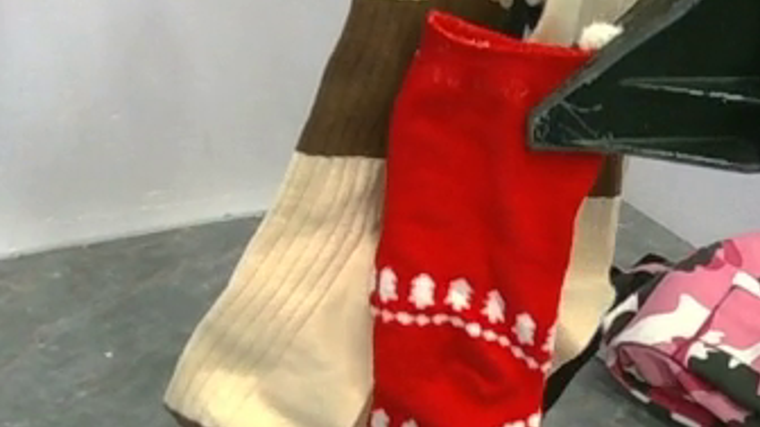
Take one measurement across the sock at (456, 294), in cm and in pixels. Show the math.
Real size ≈ 6.9 cm
Endpoints: (375, 280), (555, 312)
Apparent size = √((555 - 375)² + (312 - 280)²) = 183 px
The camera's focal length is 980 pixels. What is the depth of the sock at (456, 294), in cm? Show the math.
Depth = focal length · real size / apparent size = 980 · 6.9 / 183 = 37.0 cm
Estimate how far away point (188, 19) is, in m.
0.687
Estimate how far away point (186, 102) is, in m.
0.721
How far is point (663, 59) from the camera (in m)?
0.306
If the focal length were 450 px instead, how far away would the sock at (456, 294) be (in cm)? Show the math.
Depth = focal length · real size / apparent size = 450 · 6.9 / 183 = 17.0 cm
